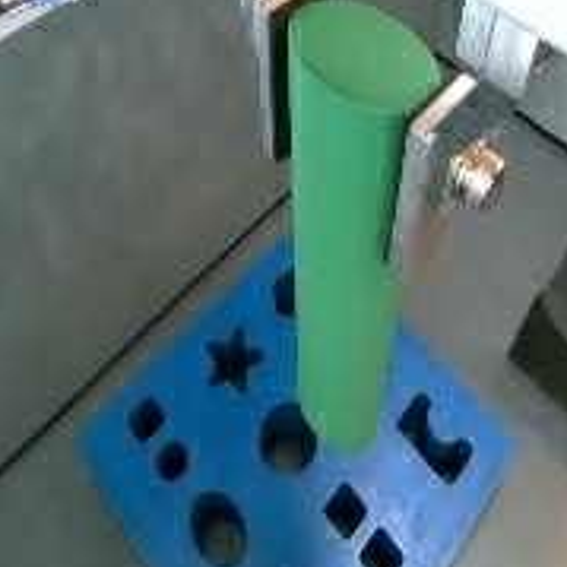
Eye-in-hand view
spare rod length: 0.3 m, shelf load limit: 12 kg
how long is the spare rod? 0.3 m
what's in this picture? a metal gripper is holding a green cylinder over a blue board with holes of various shapes.
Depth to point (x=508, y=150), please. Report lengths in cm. Looks like 56.9 cm.
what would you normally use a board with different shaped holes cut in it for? it's normally used for fitting matching shaped pegs into the holes.
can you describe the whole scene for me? a green rod is held upright between two metal gripper fingers. below it, a blue board with round, diamond, star and other shaped cutouts lies on a grey surface. a dark object sits off to the right side.
